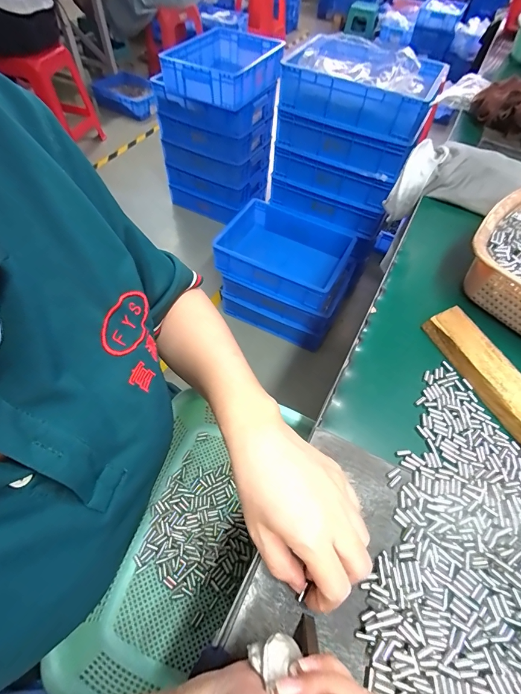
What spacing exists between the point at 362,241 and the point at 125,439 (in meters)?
1.131

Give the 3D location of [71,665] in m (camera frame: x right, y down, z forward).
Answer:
(-0.159, 0.268, 0.287)

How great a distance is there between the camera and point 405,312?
0.406 metres

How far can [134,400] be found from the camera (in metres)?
0.229

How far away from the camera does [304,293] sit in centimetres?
106.0

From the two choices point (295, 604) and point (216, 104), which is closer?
point (295, 604)

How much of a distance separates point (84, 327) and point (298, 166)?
1085 mm

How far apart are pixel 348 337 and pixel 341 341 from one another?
0.100 ft

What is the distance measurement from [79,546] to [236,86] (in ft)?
4.296

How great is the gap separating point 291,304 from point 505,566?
932mm

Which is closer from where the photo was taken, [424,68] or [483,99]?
[483,99]

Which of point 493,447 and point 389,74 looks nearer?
point 493,447

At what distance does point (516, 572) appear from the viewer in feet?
0.850

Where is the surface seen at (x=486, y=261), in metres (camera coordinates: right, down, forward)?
(0.241, -0.092, 0.364)

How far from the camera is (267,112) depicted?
1353mm

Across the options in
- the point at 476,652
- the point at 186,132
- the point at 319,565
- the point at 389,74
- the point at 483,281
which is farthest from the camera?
the point at 186,132

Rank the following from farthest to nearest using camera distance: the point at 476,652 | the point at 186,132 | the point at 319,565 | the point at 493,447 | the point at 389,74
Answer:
1. the point at 186,132
2. the point at 389,74
3. the point at 493,447
4. the point at 476,652
5. the point at 319,565

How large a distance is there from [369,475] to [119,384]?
0.723 ft

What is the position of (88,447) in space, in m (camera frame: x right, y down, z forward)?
(-0.098, 0.057, 0.194)

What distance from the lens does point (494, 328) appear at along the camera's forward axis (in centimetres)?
41.3

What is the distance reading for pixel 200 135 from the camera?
133.0 centimetres

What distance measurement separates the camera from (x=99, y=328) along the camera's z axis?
215mm

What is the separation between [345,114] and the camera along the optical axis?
0.928 metres
